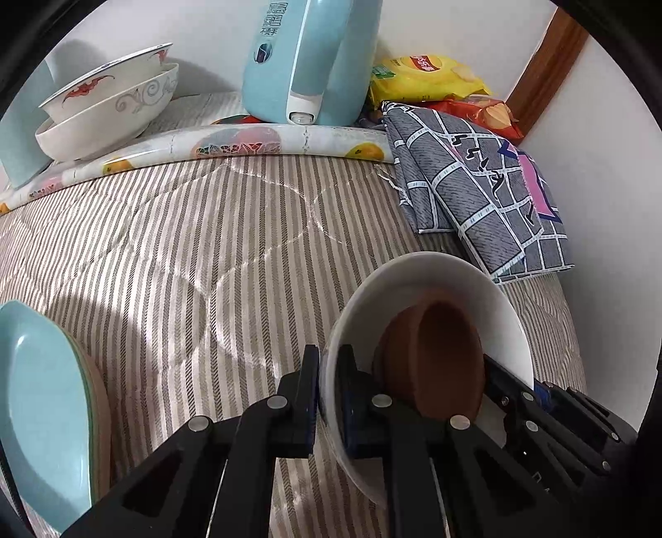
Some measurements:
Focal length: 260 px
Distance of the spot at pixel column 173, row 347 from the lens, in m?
0.127 m.
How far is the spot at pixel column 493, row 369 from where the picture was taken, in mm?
116 mm.
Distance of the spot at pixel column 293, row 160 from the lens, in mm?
215 mm.
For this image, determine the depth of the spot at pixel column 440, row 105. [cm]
24.7 cm.
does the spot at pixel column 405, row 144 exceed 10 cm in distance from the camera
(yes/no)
Yes.
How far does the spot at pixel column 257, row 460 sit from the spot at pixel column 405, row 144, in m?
0.234 m.
